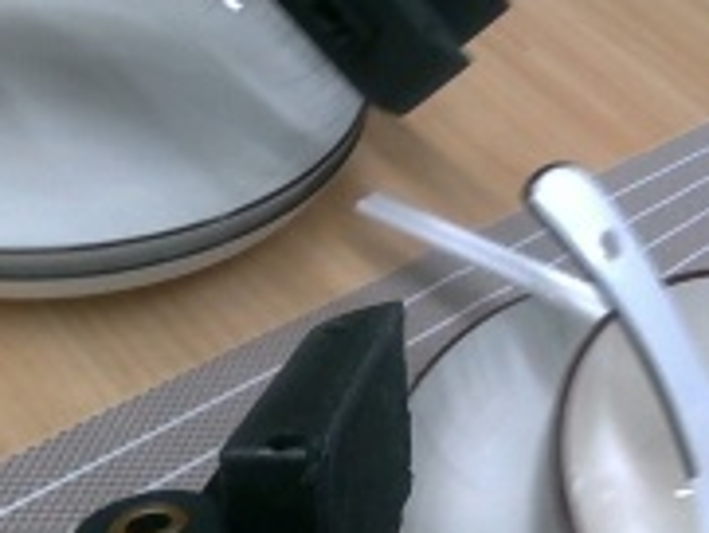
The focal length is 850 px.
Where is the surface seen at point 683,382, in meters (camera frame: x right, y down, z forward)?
(0.066, 0.023, 0.163)

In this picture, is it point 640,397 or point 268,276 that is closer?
point 640,397

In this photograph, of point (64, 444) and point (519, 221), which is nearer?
point (64, 444)

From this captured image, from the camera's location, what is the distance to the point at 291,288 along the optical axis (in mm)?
260

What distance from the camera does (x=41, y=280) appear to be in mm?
213

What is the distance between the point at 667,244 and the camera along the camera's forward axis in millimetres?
297

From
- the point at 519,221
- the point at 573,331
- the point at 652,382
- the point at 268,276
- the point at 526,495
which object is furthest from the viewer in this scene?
the point at 519,221

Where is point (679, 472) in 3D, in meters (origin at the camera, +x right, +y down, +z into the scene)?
(0.068, 0.044, 0.169)

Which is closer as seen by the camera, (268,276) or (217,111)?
(268,276)

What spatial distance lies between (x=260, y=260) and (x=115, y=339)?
0.158 feet

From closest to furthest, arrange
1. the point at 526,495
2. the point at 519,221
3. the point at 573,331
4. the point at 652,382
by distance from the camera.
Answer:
the point at 652,382, the point at 526,495, the point at 573,331, the point at 519,221

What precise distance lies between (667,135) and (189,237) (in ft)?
0.722

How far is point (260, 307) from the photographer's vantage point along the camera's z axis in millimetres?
254

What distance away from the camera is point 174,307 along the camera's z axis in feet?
0.820

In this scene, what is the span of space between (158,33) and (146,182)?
2.86 inches

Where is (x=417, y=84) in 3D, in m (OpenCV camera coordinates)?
(0.014, -0.038, 0.185)

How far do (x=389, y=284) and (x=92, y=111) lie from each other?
107mm

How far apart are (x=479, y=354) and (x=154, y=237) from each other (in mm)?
82

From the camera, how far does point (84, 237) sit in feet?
0.808

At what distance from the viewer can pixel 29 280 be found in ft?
0.698

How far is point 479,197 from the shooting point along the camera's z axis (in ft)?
0.988

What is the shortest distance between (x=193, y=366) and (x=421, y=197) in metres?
0.101

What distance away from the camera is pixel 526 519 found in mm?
204
